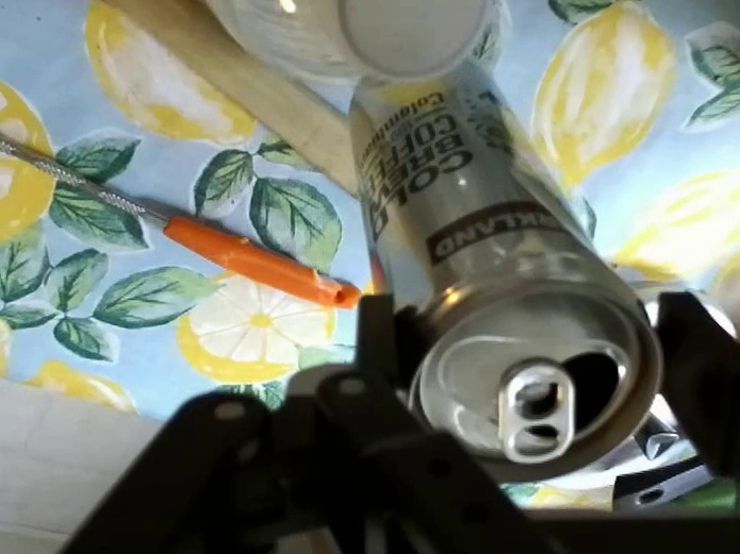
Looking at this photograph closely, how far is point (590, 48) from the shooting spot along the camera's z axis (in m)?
0.351

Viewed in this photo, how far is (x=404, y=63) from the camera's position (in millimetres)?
122

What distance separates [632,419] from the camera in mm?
159

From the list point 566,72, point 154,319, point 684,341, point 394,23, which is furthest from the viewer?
point 154,319

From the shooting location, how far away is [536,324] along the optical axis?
0.147 m

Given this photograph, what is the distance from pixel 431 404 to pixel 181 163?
0.713 feet

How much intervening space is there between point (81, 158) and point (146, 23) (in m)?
0.065

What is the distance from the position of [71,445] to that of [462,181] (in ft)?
4.712

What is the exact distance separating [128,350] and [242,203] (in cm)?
9.7

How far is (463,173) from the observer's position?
0.577ft

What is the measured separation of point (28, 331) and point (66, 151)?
0.095 m

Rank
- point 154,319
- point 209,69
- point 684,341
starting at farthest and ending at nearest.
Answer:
point 154,319 > point 209,69 > point 684,341

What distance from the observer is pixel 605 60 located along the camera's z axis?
14.04 inches

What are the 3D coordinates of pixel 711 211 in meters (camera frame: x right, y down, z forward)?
(0.191, -0.037, 0.430)

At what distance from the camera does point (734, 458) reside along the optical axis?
0.132 m

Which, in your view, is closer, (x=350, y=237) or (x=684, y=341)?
(x=684, y=341)

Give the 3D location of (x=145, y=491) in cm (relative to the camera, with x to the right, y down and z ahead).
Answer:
(-2.8, 2.7, 9.9)

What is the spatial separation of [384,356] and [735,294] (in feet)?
1.338

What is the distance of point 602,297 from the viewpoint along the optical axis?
14.6 cm

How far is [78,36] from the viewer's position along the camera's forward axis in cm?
29.4

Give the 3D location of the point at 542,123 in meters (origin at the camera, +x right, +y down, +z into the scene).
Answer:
(0.083, -0.074, 0.369)

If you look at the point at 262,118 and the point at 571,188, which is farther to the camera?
the point at 571,188

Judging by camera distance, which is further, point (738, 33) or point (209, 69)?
point (738, 33)
